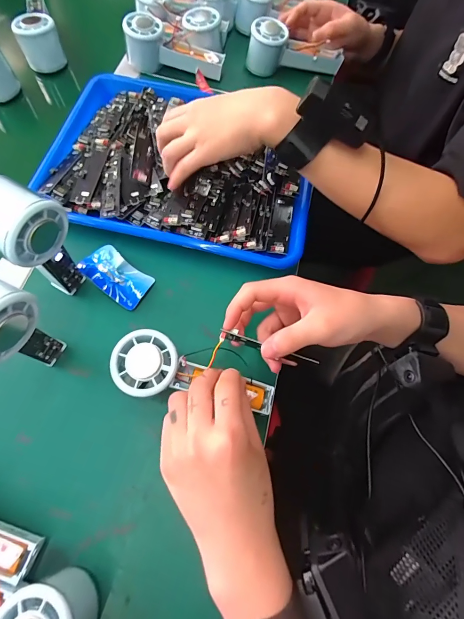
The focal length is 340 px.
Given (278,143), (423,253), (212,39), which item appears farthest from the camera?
(212,39)

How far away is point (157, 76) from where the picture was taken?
492 millimetres

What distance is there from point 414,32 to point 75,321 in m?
0.590

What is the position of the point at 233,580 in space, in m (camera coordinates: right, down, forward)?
(0.001, 0.179, 0.245)

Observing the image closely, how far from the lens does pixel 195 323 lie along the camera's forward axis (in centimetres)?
37.1

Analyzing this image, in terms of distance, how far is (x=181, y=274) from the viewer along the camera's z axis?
0.384 m

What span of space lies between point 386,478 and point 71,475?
1.052 feet

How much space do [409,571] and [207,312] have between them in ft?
0.932

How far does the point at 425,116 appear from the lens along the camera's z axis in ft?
1.483

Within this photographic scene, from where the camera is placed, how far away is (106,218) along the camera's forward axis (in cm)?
37.7

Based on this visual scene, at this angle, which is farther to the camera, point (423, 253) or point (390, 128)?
point (390, 128)

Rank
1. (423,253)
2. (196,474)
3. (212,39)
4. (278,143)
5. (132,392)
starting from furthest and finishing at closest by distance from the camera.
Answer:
(212,39) > (423,253) > (278,143) > (132,392) > (196,474)

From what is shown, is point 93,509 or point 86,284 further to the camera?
point 86,284

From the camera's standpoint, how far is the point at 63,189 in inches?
14.81

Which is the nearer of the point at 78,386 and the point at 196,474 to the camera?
the point at 196,474

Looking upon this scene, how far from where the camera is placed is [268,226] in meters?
0.403

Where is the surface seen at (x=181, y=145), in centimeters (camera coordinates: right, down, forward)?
(-5.5, -17.9, 34.6)

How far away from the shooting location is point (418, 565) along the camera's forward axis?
1.001 ft

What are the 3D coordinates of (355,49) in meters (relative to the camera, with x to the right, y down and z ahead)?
(0.199, -0.423, 0.508)

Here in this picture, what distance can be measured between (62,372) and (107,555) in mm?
165

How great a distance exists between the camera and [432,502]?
0.348 m

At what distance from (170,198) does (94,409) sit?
247mm

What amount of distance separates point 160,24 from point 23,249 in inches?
16.71
